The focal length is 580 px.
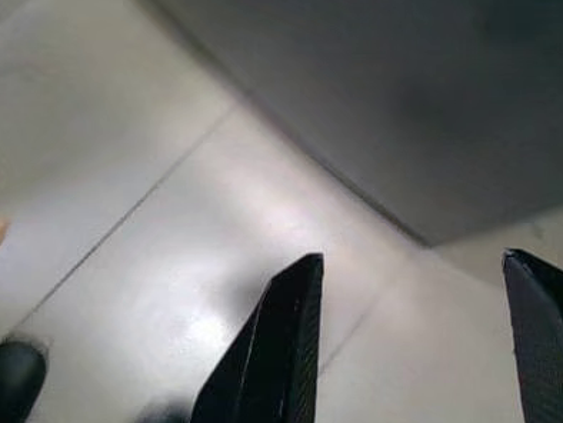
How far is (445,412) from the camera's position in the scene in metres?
0.690

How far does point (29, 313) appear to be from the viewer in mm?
670

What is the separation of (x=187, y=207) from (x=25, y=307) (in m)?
0.205

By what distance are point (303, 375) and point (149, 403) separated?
0.626 m

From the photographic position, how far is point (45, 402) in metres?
0.658

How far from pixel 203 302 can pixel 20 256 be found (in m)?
0.207

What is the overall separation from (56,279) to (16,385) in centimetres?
11.5

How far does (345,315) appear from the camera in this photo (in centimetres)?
69.8

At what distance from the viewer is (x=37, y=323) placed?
66.9cm

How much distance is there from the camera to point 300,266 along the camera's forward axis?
0.357ft

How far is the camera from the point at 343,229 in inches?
28.04

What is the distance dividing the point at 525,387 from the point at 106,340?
0.632m

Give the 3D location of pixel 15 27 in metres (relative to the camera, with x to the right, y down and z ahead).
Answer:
(-0.316, -0.220, 0.721)

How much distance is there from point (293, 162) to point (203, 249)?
0.152 meters

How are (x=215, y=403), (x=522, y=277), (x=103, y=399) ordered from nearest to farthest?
(x=215, y=403) → (x=522, y=277) → (x=103, y=399)

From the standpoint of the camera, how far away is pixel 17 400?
63.9cm

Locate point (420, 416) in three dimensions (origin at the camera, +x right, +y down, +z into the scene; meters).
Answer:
(0.170, 0.250, 0.687)

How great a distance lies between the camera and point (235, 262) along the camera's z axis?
699mm

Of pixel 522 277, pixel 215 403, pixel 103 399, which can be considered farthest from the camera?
pixel 103 399

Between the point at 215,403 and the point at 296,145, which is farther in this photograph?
the point at 296,145

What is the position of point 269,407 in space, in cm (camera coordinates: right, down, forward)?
(-0.1, 2.5, 7.5)

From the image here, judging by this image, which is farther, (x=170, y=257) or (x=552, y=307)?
(x=170, y=257)
